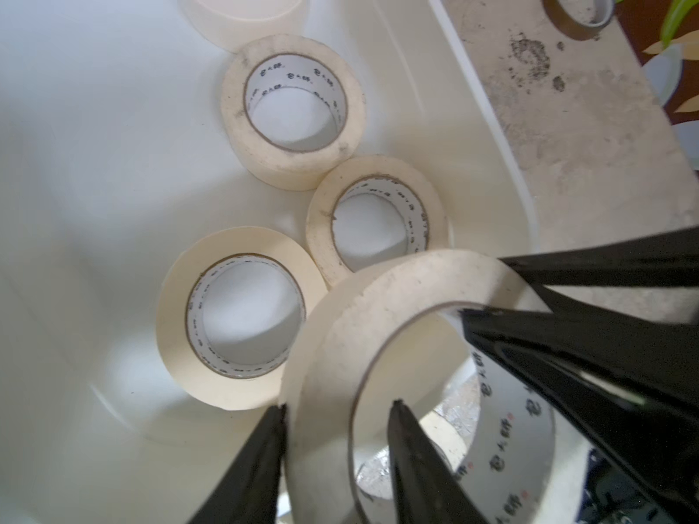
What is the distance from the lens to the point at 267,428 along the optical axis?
81mm

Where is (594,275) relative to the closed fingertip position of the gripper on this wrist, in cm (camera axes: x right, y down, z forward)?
(8.2, -4.5, 0.2)

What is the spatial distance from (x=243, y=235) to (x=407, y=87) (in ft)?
0.598

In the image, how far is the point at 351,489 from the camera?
0.084 meters

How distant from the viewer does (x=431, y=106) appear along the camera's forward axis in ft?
0.787

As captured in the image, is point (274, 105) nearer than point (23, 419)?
No

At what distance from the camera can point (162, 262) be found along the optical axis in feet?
0.741

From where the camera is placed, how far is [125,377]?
20.7 centimetres

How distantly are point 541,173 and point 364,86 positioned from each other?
8.34 inches

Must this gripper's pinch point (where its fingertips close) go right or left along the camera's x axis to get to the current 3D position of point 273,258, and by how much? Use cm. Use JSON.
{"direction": "left", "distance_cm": 5.2}

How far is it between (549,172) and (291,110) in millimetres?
284

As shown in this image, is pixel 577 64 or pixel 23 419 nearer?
pixel 23 419

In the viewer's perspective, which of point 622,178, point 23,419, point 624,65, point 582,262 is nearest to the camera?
point 582,262

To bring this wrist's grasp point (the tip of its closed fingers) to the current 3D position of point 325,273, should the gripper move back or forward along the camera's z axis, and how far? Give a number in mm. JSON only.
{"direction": "forward", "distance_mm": 121}

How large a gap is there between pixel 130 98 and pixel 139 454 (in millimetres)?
251

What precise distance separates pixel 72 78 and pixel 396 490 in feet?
1.105

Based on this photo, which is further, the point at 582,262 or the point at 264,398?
the point at 264,398

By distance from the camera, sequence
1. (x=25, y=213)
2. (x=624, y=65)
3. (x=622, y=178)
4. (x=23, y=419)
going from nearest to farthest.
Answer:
(x=23, y=419)
(x=25, y=213)
(x=622, y=178)
(x=624, y=65)

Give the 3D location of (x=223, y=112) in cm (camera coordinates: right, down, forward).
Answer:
(-9.4, -10.4, 21.4)

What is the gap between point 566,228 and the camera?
32.6 cm

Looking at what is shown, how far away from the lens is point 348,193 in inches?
9.39

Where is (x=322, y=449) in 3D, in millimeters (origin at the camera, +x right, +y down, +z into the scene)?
(-8, 49, 83)

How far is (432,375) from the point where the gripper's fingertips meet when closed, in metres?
0.106

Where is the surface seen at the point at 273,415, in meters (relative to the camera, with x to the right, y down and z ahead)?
(-0.023, 0.042, 0.087)

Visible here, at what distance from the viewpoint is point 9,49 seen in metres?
0.215

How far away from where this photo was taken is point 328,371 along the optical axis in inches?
3.36

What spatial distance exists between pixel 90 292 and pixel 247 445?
212 millimetres
